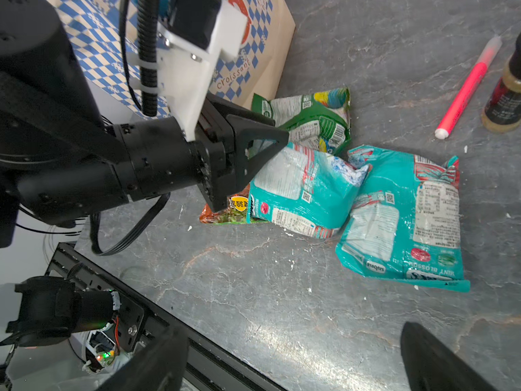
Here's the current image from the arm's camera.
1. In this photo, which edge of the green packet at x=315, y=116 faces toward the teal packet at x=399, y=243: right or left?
right
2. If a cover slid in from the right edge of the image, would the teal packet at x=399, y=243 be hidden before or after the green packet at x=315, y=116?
before
